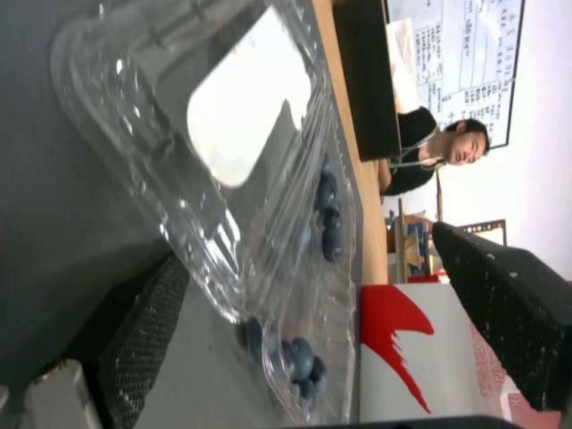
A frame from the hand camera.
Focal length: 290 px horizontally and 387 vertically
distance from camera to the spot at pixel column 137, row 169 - 10.5 cm.
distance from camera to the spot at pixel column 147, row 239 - 10.6 cm.
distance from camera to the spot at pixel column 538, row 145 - 244.6 cm.
